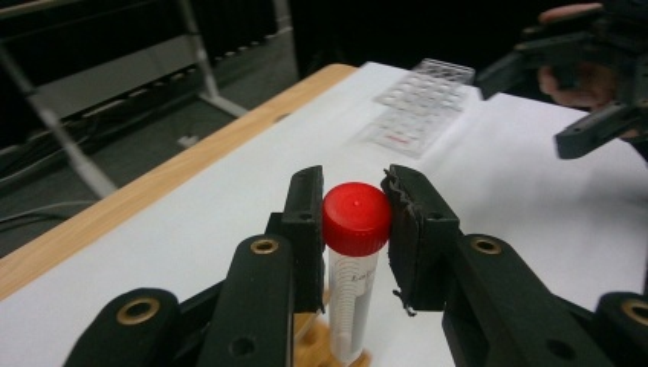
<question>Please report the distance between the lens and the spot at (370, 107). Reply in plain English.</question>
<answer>Around 578 mm.</answer>
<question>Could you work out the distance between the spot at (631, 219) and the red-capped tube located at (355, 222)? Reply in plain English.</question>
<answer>Around 433 mm.</answer>
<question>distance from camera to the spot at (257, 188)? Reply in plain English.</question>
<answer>It's about 444 mm away.</answer>
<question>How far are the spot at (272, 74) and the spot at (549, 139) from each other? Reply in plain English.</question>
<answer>It comes to 1906 mm.</answer>
